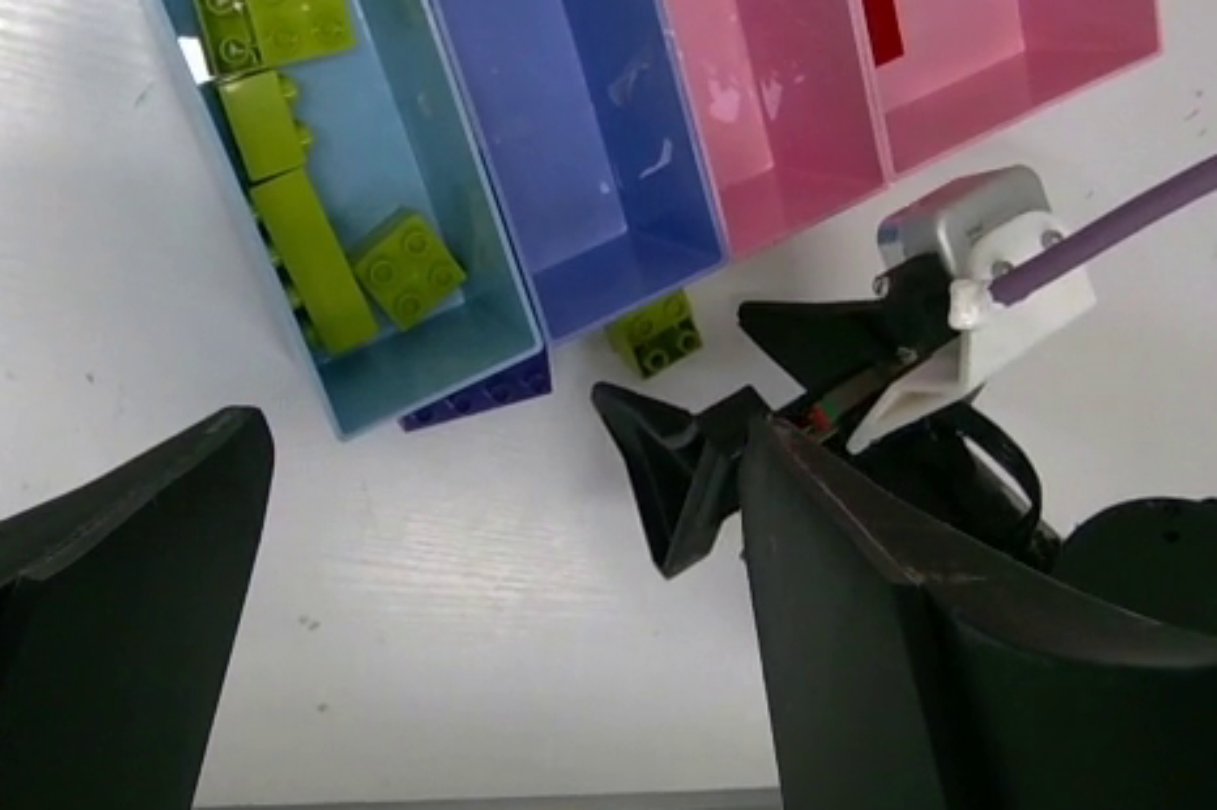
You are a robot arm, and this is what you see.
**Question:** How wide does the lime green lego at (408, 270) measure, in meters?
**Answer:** approx. 0.032 meters

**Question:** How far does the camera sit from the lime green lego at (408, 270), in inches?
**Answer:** approx. 14.6 inches

